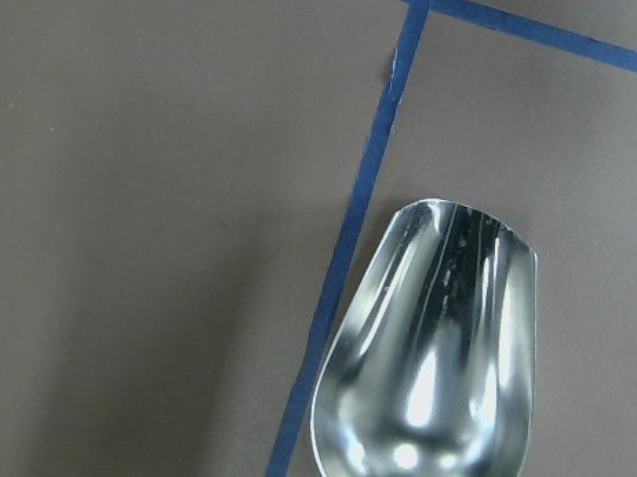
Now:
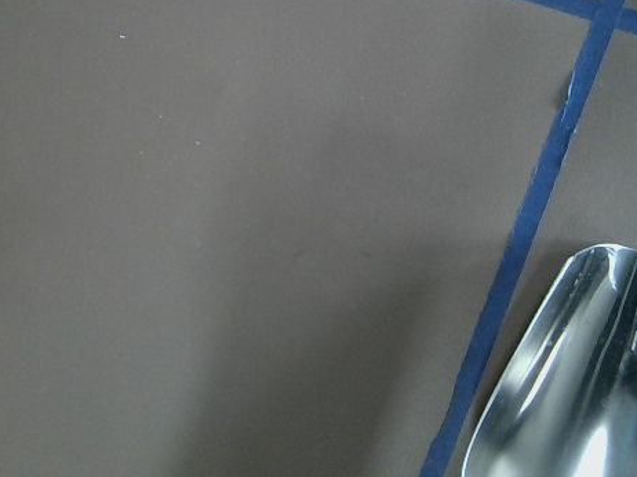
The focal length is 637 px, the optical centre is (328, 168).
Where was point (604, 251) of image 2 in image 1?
[427, 205]
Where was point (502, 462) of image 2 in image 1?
[350, 396]
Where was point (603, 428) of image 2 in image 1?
[432, 357]
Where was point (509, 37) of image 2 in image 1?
[339, 20]
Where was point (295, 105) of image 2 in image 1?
[146, 88]
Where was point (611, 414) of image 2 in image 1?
[438, 344]
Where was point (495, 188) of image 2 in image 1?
[334, 156]
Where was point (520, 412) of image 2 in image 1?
[362, 351]
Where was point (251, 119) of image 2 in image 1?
[104, 103]
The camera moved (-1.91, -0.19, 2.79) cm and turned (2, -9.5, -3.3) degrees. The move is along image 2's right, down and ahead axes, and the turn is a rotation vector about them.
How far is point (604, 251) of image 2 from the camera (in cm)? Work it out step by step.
Match in image 1: (427, 205)
Lens distortion: small
Without the rotation = (427, 205) rotated by (-2, 9.5, 3.3) degrees = (536, 238)
Shift in x = 536 - 604 = -68 px
Pixels from centre = 536 - 328 = 208 px
Depth = (focal length × move right - pixels from centre × move ahead) / shift = (637 × (-1.91) - 208 × 2.79) / (-68) = (-1216.67 - 580.32) / (-68) = -1796.99 / (-68) = 26.4 cm
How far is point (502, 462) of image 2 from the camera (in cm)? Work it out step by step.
Match in image 1: (350, 396)
Lens distortion: small
Without the rotation = (350, 396) rotated by (-2, 9.5, 3.3) degrees = (444, 430)
Shift in x = 444 - 502 = -58 px
Pixels from centre = 444 - 328 = 116 px
Depth = (focal length × move right - pixels from centre × move ahead) / shift = (637 × (-1.91) - 116 × 2.79) / (-58) = (-1216.67 - 323.64) / (-58) = -1540.31 / (-58) = 26.6 cm
